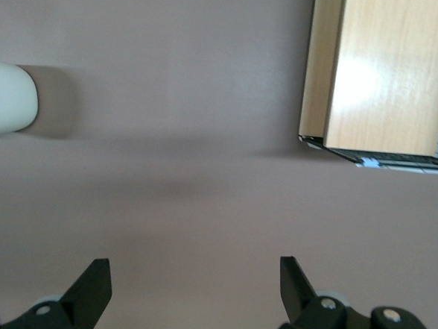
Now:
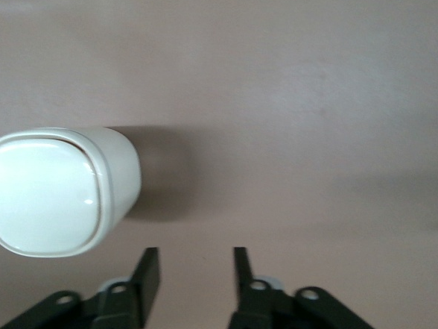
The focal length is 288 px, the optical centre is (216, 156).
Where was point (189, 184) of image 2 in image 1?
[73, 112]
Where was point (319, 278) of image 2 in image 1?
[165, 191]
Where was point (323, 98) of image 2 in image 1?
[170, 57]
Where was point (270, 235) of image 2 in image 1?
[130, 155]
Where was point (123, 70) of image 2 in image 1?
[28, 23]
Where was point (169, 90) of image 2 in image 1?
[61, 41]
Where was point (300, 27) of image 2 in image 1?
[155, 3]
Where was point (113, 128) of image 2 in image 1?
[19, 66]
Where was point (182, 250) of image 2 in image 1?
[67, 162]
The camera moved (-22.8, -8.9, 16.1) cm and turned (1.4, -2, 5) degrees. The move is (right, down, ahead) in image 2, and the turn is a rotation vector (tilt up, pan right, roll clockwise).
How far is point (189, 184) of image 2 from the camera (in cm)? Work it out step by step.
Same point in image 1: (73, 112)
Lens distortion: small
Corrected for the turn = (73, 112) rotated by (-1.4, 2, -5) degrees = (83, 132)
Parallax in x = 83 - 189 = -106 px
Pixels from centre = 83 - 216 = -133 px
Depth = (focal length * move right - pixels from centre * move ahead) / parallax = (288 * (-22.8) - (-133) * 16.1) / (-106) = (-6566.4 - (-2141.3)) / (-106) = -4425.1 / (-106) = 41.7 cm
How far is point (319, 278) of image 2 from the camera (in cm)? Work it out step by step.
Same point in image 1: (165, 191)
Lens distortion: small
Corrected for the turn = (165, 191) rotated by (-1.4, 2, -5) degrees = (179, 202)
Parallax in x = 179 - 319 = -140 px
Pixels from centre = 179 - 216 = -37 px
Depth = (focal length * move right - pixels from centre * move ahead) / parallax = (288 * (-22.8) - (-37) * 16.1) / (-140) = (-6566.4 - (-595.7)) / (-140) = -5970.7 / (-140) = 42.6 cm
